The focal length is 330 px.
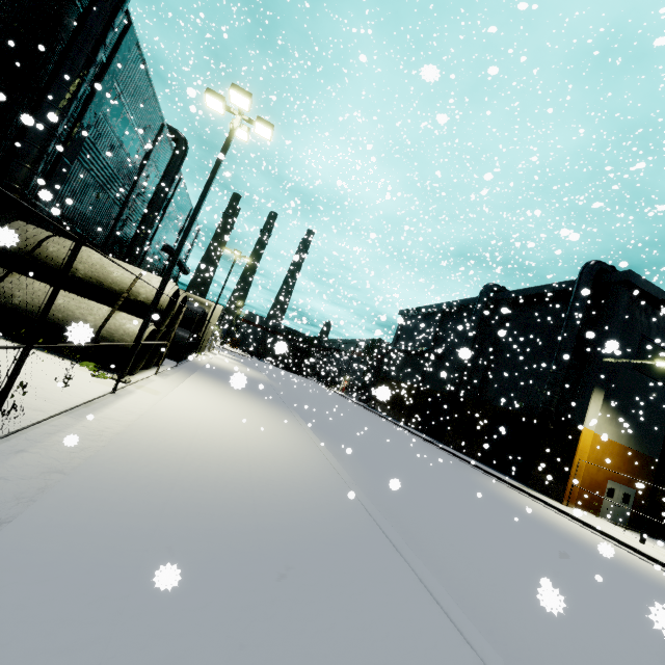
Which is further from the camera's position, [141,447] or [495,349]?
[495,349]

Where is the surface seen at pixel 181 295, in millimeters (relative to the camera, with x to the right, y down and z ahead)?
(-6742, -1645, 14828)

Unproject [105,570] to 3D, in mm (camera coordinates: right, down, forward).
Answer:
(-2038, 2140, 2984)

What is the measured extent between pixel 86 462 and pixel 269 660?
3.60m

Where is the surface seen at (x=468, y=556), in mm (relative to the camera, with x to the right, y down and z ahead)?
(2971, 4906, 7285)

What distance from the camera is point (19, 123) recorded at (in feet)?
41.8

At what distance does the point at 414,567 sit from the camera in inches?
203

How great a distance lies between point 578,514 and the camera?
6074 mm

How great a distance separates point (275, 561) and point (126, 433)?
3898mm

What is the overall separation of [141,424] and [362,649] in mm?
5817

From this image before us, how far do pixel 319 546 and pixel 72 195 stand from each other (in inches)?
834

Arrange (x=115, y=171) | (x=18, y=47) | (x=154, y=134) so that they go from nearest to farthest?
(x=18, y=47)
(x=115, y=171)
(x=154, y=134)

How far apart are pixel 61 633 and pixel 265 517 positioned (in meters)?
2.91

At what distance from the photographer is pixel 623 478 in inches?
890

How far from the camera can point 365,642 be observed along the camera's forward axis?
10.8ft

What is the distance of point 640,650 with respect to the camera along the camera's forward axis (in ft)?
19.5

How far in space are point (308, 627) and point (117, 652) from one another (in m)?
1.66

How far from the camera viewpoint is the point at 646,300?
23.2 meters

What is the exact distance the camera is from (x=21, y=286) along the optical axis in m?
10.5

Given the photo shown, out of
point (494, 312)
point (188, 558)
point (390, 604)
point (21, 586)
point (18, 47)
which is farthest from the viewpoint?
point (494, 312)

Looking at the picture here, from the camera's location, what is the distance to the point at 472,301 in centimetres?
3597

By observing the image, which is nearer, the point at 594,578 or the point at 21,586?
the point at 21,586

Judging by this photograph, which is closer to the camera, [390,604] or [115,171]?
[390,604]
